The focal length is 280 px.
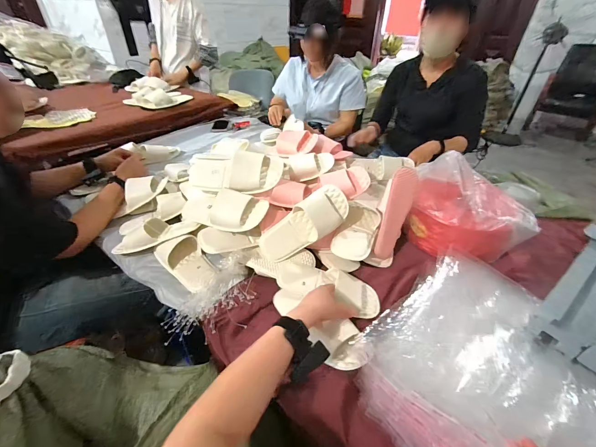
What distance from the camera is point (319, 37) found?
121.6cm

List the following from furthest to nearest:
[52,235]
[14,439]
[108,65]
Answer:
[108,65] → [52,235] → [14,439]

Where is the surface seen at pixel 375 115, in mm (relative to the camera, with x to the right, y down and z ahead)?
(402, -561, 1458)

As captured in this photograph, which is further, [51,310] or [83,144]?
[83,144]

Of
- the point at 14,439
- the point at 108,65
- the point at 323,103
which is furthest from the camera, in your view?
the point at 108,65

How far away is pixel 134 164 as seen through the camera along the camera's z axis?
3.037 ft

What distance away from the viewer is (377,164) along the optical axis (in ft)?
3.539

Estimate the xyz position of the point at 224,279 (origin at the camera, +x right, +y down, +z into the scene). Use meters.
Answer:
(-0.166, 0.127, 0.634)

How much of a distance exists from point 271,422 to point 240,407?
1.514 ft

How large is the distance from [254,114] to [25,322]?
7.189 feet

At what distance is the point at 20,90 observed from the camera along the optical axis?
1.149m

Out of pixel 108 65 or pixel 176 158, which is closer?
pixel 176 158

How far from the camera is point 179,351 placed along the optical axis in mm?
1149

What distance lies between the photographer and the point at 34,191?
885mm

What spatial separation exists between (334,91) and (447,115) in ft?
1.794

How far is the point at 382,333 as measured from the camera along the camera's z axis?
0.534 m

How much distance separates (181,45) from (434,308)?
2073 mm

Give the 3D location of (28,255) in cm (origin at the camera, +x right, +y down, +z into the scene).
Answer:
(-81.9, 9.9, 85.1)

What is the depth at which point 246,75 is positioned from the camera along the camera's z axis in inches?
97.75

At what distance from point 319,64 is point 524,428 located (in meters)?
1.479

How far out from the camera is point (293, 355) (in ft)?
1.396

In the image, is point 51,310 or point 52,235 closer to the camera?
point 51,310

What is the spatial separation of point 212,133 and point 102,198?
2.553ft
